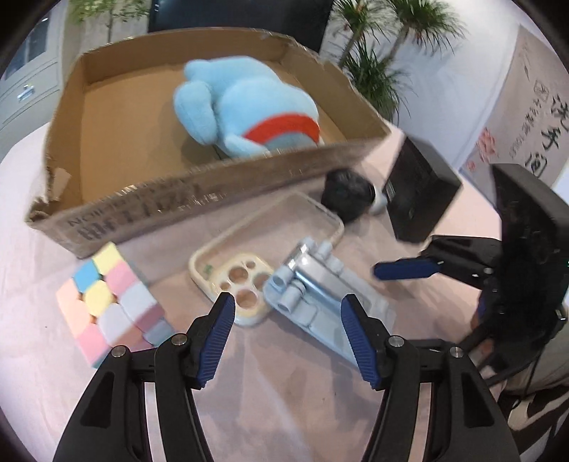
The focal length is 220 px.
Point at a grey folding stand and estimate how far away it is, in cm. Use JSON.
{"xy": [313, 295], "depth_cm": 14.2}
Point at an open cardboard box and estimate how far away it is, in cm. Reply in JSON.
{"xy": [149, 213], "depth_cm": 14.8}
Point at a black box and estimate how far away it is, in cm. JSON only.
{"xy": [420, 192], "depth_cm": 19.1}
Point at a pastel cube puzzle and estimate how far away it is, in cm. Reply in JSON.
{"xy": [110, 299], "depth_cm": 8.4}
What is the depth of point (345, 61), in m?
1.144
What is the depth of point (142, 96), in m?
0.222
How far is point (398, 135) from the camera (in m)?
0.564
